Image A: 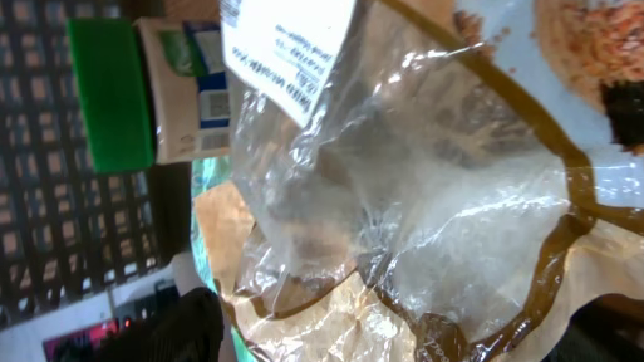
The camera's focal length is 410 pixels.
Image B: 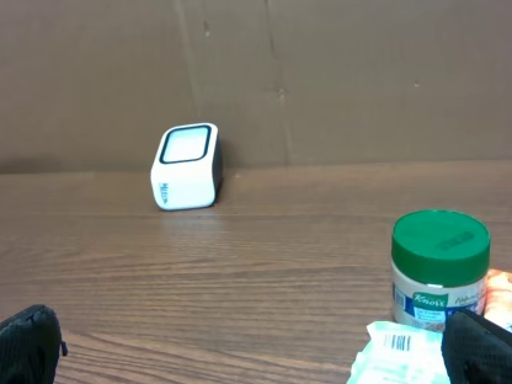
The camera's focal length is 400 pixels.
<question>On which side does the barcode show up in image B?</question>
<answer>right</answer>
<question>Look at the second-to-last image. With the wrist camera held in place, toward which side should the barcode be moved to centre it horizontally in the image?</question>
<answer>right</answer>
